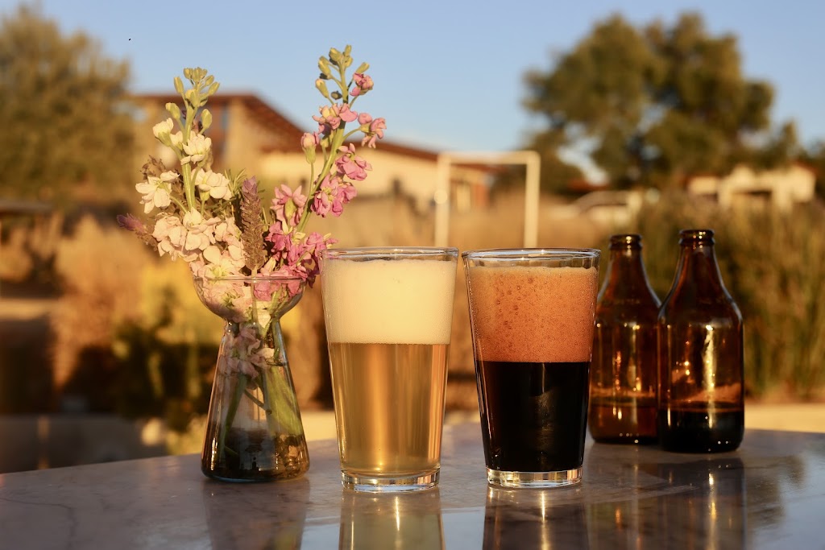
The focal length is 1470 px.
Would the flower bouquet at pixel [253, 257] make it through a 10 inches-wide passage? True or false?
True
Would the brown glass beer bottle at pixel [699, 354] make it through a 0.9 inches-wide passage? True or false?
False
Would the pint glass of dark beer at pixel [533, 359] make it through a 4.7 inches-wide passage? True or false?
True
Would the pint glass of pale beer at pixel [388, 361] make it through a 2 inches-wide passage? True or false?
False
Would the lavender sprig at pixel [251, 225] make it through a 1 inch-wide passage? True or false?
True
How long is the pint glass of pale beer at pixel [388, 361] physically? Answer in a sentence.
The actual length of the pint glass of pale beer at pixel [388, 361] is close to 0.149 metres.
